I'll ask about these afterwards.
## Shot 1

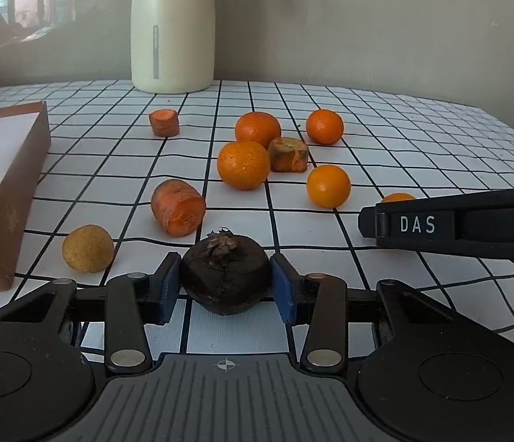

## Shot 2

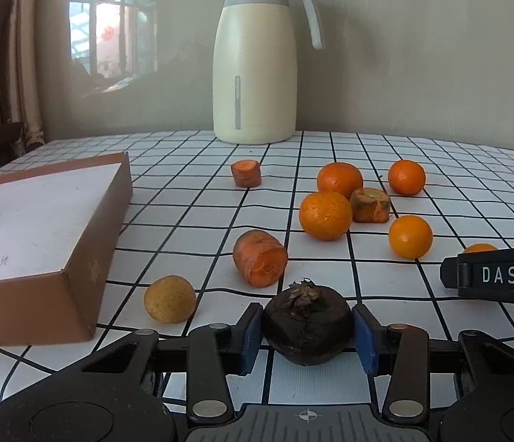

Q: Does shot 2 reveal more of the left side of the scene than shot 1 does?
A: Yes.
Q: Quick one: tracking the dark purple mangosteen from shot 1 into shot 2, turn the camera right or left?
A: Right.
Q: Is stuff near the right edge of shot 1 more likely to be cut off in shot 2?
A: Yes.
